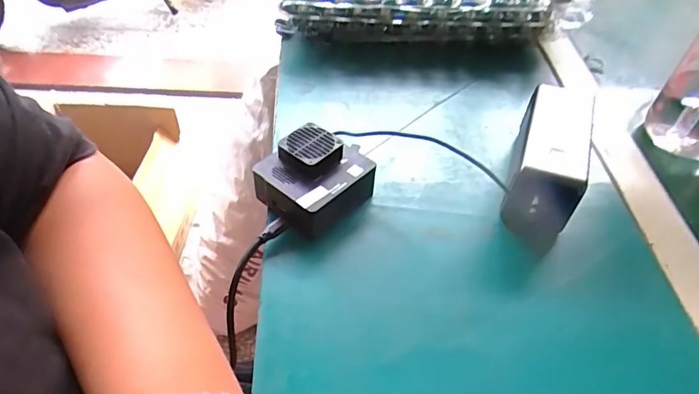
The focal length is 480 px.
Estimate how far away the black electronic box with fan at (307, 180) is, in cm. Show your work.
Endpoints: (278, 219), (355, 145)
Actual size ~ 8.6 cm
Size in pixels = sqrt((355 - 278)**2 + (219 - 145)**2) = 107 px
Depth = focal length * actual size / size in pixels = 480 * 8.6 / 107 = 38.6 cm
